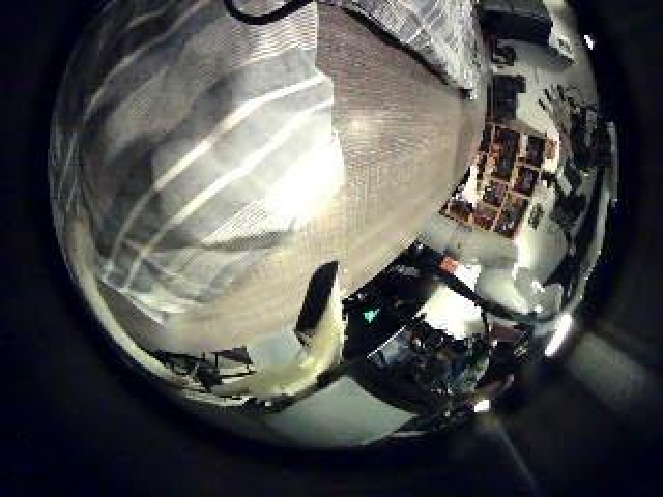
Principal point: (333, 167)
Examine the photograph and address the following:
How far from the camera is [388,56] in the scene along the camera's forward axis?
0.090 meters

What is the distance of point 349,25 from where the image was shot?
6.8 cm

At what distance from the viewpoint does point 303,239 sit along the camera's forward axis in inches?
3.53

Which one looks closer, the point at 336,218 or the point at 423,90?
the point at 336,218

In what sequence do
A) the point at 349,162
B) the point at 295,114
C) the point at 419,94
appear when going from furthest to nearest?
the point at 419,94 > the point at 349,162 > the point at 295,114

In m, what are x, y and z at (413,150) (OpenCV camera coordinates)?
(0.074, -0.016, 0.136)

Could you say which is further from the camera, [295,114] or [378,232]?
[378,232]

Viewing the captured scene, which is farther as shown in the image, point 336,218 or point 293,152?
point 336,218

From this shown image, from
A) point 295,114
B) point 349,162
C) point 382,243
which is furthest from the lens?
point 382,243

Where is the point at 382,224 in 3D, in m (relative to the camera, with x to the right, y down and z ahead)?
(0.045, 0.054, 0.139)

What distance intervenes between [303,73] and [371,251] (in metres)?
0.160

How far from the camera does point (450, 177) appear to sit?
0.255 metres

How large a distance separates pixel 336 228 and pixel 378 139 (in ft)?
0.221

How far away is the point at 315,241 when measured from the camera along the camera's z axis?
0.315 feet

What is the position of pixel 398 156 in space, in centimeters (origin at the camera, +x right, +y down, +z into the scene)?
(5.4, -0.9, 12.4)

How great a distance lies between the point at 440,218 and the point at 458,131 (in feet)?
0.792

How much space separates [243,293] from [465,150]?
0.441m

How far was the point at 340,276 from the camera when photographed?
4.99 inches

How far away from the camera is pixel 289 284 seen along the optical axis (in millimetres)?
93

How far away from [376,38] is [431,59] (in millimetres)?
60

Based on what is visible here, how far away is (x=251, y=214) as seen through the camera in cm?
6.7

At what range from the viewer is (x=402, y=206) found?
6.09 inches

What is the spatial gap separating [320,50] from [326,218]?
3.69 inches
